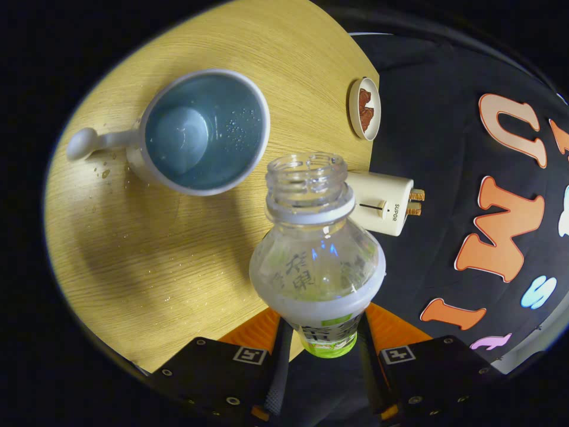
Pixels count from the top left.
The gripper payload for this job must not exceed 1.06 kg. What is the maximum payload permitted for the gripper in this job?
The maximum permitted payload is 1.06 kg.

Can you see whether pixel <480, 292> or the open plastic juice bottle @ <316, 261> is farther from the camera?
pixel <480, 292>

Please compute the straight-line distance between pixel <480, 292> and the open plastic juice bottle @ <316, 261>.
75.8 cm

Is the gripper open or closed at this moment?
The gripper is closed around a clear plastic bottle.

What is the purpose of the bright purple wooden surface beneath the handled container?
The wooden surface is yellowish-tan, not purple.

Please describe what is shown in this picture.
A gripper holds a clear, uncapped plastic bottle over a wooden surface with a handled container that is blue inside, a small white appliance-like object and a small dish, beside a dark area with colourful letters.

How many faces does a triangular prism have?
Five faces.

What's the z-distance of pixel <397, 263> from the camera?
56.8 cm

Given 70 cm, is pixel <444, 223> nearer the camera than that? Write 1 for yes and 0 for no.
1

